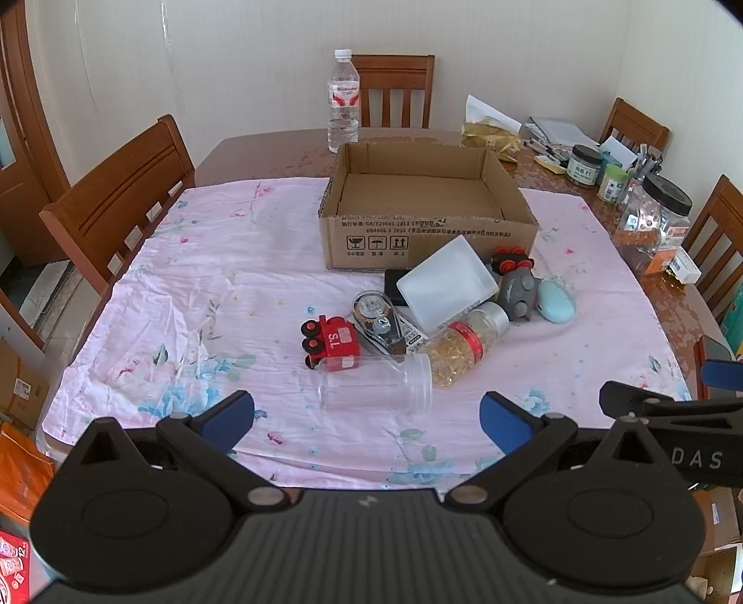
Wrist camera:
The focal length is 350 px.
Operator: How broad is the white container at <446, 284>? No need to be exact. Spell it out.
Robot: Eight centimetres.
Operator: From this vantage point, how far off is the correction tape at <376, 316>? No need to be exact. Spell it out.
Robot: Thirty-four centimetres.
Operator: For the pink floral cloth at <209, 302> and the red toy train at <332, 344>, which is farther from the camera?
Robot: The pink floral cloth.
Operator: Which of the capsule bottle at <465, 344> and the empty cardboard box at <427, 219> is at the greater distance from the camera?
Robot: The empty cardboard box.
